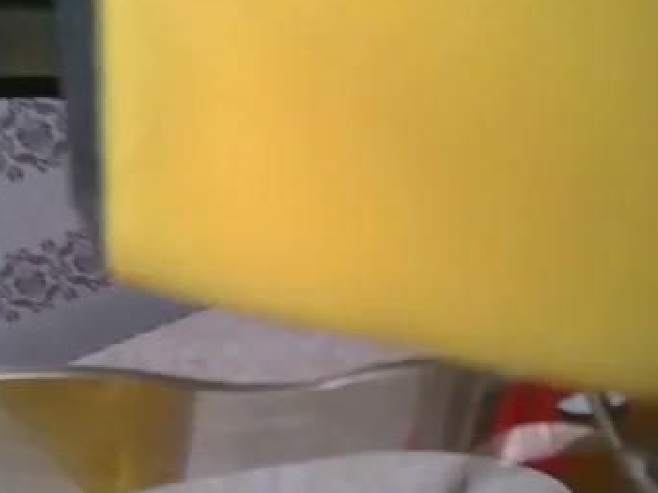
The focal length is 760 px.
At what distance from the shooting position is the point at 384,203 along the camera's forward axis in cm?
3.5

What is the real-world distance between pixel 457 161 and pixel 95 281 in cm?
75.4

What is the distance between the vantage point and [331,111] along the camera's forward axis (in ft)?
0.111

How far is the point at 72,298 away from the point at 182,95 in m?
0.750

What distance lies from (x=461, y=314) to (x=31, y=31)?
0.272ft

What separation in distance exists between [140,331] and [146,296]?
4.1 cm

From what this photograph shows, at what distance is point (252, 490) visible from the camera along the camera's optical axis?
54.1 cm

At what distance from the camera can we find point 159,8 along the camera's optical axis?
3.6 cm

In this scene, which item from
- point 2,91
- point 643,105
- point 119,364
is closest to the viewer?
point 643,105

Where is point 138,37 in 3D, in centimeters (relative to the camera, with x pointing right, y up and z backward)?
(-0.9, 1.0, -3.8)

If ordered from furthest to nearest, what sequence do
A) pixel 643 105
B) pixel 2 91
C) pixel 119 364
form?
pixel 119 364 → pixel 2 91 → pixel 643 105

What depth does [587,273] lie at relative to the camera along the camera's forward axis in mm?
32

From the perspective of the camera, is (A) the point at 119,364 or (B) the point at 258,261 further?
(A) the point at 119,364

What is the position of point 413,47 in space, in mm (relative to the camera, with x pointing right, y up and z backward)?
(3, 8, -31)

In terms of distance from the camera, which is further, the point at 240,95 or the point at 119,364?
the point at 119,364

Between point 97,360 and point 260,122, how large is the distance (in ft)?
2.373

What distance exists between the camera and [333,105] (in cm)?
3.4

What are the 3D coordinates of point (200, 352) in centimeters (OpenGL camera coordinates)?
(-11.9, -9.8, -69.0)

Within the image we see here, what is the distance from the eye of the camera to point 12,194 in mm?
677

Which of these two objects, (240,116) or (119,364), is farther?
(119,364)

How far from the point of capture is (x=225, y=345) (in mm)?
695

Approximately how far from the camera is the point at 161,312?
785mm
